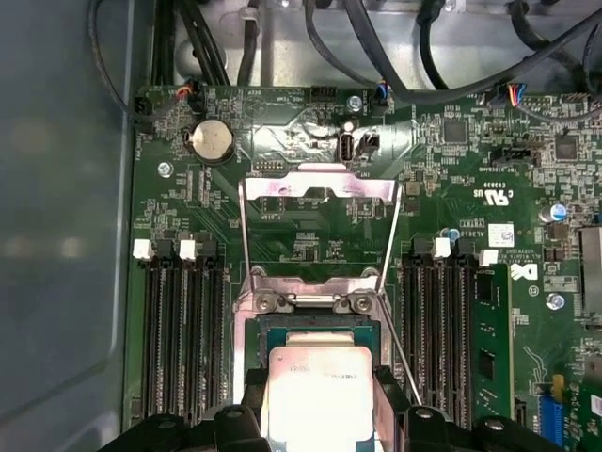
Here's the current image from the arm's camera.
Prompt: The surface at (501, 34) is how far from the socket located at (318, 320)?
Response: Measured in 3D, the distance from the socket located at (318, 320) to the surface at (501, 34) is 7.5 inches.

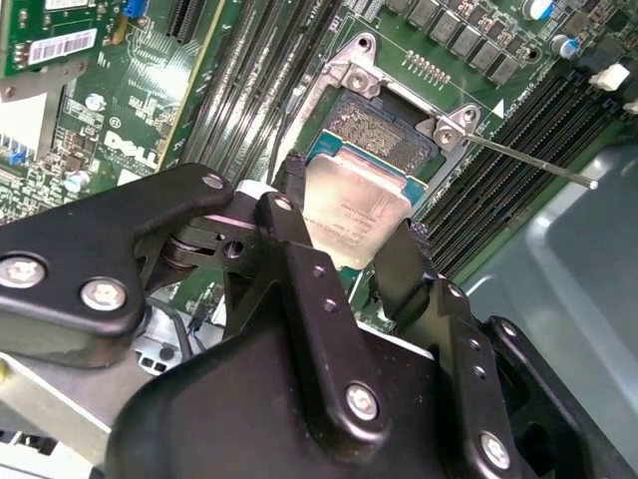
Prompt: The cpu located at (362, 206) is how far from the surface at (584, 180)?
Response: Measured in 3D, the distance from the surface at (584, 180) to the cpu located at (362, 206) is 2.7 inches.

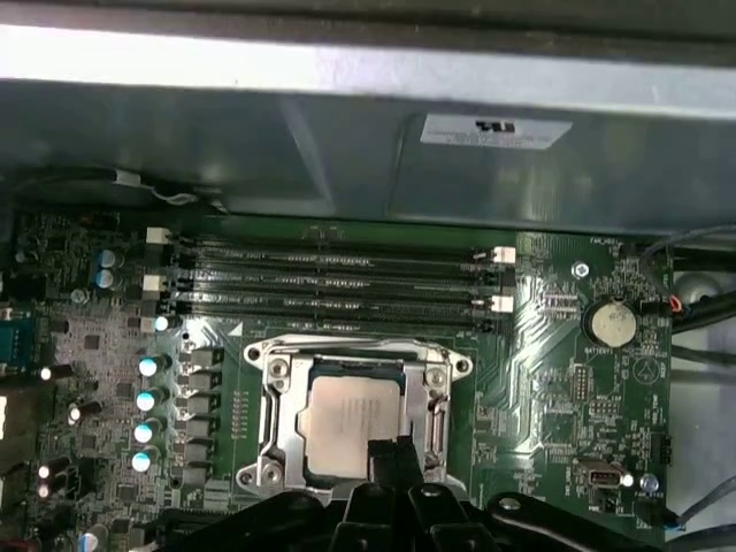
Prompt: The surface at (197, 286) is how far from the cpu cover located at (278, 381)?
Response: Measured in 3D, the distance from the cpu cover located at (278, 381) to the surface at (197, 286) is 2.2 inches.

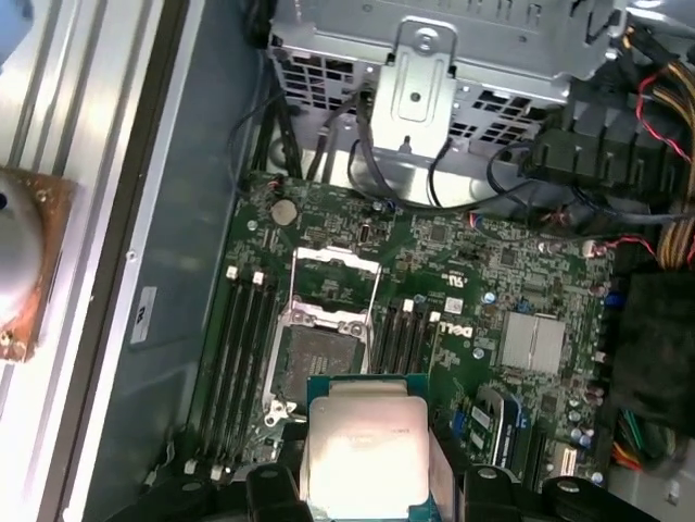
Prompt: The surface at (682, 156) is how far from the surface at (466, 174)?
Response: Measured in 3D, the distance from the surface at (466, 174) to the surface at (682, 156) is 5.7 inches.

